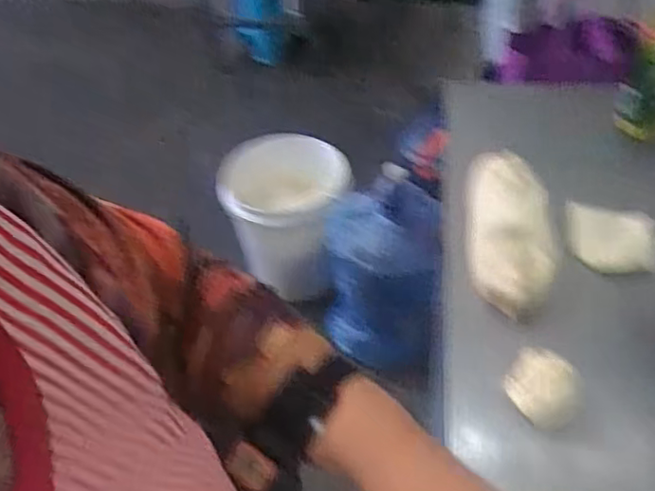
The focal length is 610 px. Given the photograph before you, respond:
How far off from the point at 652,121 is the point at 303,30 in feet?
5.612

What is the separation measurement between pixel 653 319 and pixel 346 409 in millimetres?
467

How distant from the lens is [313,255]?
1.441 m

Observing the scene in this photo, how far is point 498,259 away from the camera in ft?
2.242

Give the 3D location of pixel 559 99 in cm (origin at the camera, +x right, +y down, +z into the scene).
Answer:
(38.3, -24.2, 98.5)

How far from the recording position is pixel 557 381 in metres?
0.567

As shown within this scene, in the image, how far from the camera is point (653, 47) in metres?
0.831

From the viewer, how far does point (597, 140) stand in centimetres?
98.3

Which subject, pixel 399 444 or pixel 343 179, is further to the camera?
pixel 343 179

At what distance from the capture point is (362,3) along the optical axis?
2588 mm

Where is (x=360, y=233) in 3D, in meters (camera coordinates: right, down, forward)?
(0.076, -0.027, 1.394)

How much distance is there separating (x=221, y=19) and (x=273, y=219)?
1359mm

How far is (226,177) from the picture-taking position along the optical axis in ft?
5.420

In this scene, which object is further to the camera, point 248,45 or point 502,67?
point 248,45

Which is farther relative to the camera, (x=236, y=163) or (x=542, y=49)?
(x=236, y=163)

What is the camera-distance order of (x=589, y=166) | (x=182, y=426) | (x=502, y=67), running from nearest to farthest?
(x=182, y=426), (x=589, y=166), (x=502, y=67)

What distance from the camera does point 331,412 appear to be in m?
0.369

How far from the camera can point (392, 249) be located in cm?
135.7

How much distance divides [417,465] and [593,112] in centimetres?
78.7

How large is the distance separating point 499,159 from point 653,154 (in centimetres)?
30.2

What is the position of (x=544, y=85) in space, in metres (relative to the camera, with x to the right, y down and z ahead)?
(0.362, -0.266, 0.995)

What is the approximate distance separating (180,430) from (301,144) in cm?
139.1

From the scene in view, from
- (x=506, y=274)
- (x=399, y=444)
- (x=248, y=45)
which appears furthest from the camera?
(x=248, y=45)
